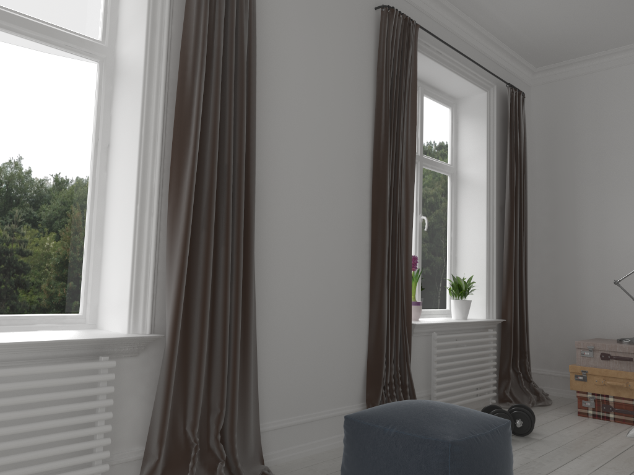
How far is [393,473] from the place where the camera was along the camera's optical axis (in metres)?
2.03

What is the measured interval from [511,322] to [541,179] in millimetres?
1499

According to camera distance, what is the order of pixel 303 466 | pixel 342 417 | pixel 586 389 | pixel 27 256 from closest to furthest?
pixel 27 256, pixel 303 466, pixel 342 417, pixel 586 389

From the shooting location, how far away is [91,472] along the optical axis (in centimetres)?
200

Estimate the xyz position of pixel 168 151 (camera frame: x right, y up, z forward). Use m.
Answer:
(-0.65, 0.38, 2.41)

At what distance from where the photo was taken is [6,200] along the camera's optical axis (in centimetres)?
226

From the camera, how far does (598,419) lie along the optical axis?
4002mm

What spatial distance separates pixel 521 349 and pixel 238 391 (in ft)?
10.1

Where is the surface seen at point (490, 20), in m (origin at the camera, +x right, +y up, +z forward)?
(1.36, 1.71, 4.31)

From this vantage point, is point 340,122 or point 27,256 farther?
point 340,122

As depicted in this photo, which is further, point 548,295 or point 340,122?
point 548,295

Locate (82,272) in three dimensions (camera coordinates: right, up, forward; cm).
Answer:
(-105, -16, 247)

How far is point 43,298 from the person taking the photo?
2.34m

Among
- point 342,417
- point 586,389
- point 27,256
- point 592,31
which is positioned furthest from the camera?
point 592,31

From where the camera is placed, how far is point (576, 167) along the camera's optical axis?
4947 mm

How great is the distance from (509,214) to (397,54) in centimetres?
185

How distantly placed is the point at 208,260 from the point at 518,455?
2.06 metres

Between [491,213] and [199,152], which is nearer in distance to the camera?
[199,152]

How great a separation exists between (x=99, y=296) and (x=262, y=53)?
144cm

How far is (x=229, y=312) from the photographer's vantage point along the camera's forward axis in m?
2.39

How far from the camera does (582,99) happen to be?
16.3 ft

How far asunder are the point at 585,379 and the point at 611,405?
0.24 meters

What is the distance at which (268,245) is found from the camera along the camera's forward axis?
280cm
